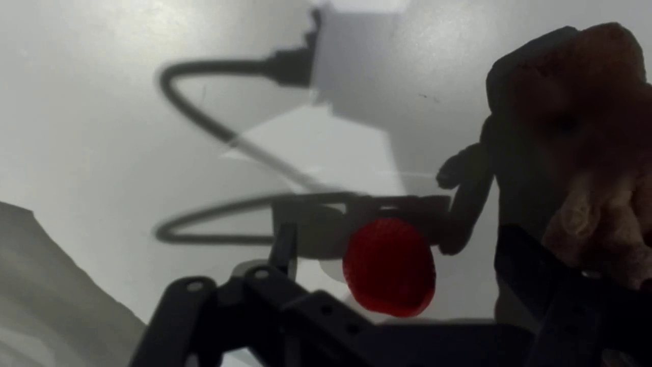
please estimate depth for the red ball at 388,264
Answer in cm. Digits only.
16.3
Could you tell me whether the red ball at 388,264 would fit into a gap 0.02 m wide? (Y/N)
N
